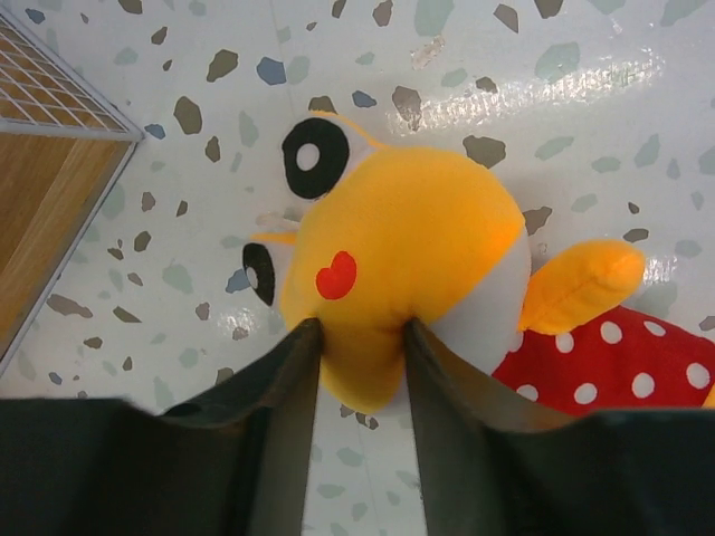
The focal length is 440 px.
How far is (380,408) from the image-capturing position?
0.499 ft

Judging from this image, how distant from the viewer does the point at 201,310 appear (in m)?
0.246

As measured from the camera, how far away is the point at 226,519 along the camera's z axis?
6.1 cm

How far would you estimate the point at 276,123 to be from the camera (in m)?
0.215

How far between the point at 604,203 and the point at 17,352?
1.149 feet

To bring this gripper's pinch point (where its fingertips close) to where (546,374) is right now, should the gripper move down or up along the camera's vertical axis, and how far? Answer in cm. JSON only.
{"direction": "down", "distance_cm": 2.0}

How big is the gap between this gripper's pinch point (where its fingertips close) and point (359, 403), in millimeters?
27

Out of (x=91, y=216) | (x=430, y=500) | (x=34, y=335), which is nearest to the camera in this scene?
(x=430, y=500)

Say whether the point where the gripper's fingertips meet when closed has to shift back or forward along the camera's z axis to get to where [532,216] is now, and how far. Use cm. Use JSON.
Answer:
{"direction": "forward", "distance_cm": 5.4}

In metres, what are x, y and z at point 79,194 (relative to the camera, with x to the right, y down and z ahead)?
(-0.150, -0.042, 0.228)

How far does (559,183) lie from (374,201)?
0.107 m

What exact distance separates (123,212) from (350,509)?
0.214m

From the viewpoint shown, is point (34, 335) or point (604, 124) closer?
point (604, 124)

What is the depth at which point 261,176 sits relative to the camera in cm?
22.2

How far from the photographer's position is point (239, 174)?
0.224 m

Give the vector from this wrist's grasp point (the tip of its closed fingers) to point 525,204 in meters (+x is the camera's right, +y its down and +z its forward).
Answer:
(0.075, -0.050, 0.054)

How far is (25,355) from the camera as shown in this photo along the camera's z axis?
0.908 ft

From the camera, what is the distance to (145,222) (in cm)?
24.0

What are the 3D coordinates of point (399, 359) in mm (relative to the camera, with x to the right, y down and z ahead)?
(11, 27, 143)

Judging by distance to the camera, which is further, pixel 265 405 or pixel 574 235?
pixel 574 235

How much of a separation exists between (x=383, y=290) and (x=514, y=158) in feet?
0.352

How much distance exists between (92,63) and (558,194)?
24.2 centimetres

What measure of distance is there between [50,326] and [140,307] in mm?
67

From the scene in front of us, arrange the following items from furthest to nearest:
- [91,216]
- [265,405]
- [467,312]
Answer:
[91,216] > [467,312] > [265,405]

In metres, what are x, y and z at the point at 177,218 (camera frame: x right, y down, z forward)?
(-0.102, -0.030, 0.236)

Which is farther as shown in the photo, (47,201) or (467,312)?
(47,201)

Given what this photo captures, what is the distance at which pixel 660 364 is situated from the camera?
0.154m
